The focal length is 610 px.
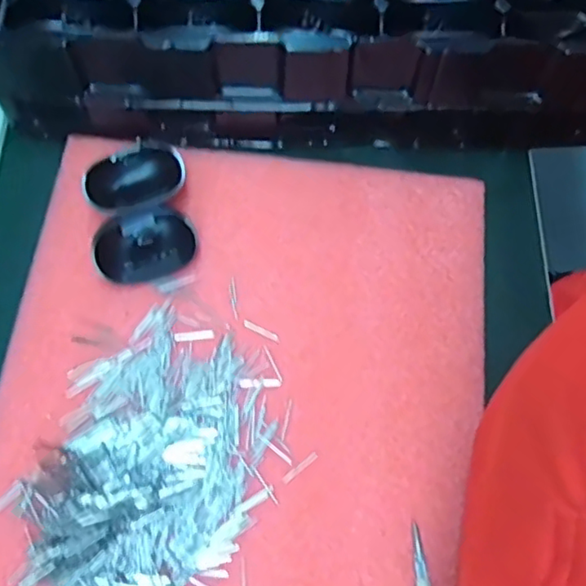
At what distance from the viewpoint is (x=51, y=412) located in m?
0.32

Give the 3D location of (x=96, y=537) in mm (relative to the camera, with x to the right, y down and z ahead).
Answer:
(-96, 119, 297)

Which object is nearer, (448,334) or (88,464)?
(88,464)

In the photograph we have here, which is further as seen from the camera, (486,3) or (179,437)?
(486,3)

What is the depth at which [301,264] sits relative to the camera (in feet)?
1.18

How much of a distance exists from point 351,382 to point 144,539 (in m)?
0.13

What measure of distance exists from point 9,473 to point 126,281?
11.6 centimetres

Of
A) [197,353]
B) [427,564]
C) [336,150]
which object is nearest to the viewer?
[427,564]

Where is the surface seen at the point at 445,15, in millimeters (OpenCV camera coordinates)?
(91, -166, 363)

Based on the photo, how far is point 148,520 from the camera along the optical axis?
0.990ft

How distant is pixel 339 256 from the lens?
362 mm

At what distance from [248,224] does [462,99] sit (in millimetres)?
149

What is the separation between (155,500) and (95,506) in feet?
0.10

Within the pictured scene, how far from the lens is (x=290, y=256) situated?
360 mm

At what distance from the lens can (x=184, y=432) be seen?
0.32 meters

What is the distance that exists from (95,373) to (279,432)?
0.11 m

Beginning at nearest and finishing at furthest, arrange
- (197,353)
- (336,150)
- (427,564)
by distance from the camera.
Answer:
(427,564) < (197,353) < (336,150)

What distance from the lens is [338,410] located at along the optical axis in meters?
0.33

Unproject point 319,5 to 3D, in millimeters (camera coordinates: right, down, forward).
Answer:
(16, -171, 362)

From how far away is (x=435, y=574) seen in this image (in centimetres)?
29.7

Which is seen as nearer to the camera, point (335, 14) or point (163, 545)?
point (163, 545)

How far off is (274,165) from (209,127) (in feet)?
0.16

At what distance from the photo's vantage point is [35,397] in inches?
12.82
